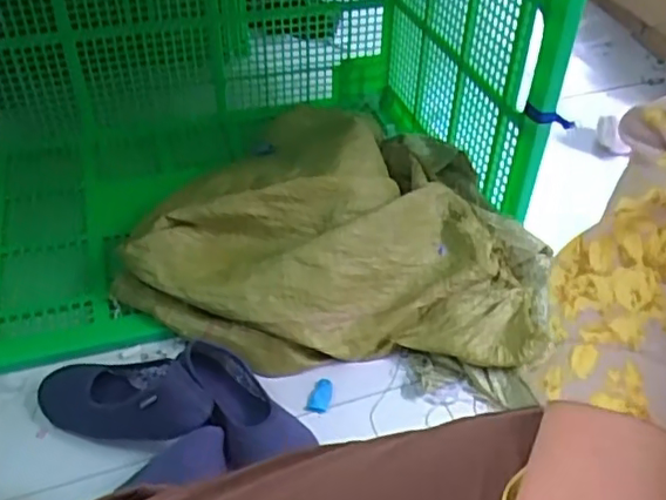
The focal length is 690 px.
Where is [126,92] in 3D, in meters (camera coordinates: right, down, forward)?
(-0.399, -0.304, 1.329)

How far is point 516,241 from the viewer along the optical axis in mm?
1075

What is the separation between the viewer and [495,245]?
1.053m

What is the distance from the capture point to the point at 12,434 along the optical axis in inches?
35.46

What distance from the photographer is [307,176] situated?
1004 millimetres

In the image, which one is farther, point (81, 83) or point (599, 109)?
point (599, 109)

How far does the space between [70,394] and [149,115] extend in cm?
63.7

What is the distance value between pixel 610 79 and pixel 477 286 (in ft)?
3.124

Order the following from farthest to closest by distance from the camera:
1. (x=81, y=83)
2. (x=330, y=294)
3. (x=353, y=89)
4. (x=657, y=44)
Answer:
(x=657, y=44)
(x=353, y=89)
(x=81, y=83)
(x=330, y=294)

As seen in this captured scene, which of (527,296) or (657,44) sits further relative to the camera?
(657,44)

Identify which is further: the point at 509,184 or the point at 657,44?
the point at 657,44

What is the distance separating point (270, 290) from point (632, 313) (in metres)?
0.718

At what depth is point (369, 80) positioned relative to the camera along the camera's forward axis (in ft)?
4.830

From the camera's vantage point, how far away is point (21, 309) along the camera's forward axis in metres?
1.038

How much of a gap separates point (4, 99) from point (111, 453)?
2.452 ft

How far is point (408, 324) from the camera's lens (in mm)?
1005

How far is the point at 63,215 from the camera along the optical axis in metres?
1.209

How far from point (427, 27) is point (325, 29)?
0.751ft

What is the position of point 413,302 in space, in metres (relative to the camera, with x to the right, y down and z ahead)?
(0.118, 0.076, 1.009)

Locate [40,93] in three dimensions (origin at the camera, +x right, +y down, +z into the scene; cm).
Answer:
(-54.6, -29.2, 128.7)

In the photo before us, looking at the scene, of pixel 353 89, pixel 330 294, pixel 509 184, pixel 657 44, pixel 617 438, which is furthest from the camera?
pixel 657 44

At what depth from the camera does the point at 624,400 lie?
0.249m

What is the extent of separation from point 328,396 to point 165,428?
0.227 metres
